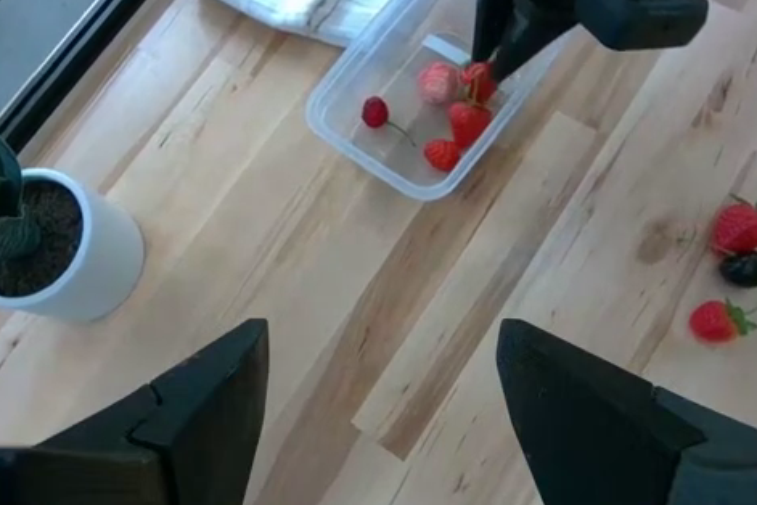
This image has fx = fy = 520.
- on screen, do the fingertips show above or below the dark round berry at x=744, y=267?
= below
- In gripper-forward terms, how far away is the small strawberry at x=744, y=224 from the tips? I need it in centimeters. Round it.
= 23
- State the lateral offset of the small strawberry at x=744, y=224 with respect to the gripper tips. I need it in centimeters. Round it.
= 25 right
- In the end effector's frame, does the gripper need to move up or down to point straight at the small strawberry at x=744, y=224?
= down
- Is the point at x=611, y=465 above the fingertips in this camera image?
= no
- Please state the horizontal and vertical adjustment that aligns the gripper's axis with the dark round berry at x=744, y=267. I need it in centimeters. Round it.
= 25 right / 7 down
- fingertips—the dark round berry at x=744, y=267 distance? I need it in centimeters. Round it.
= 34
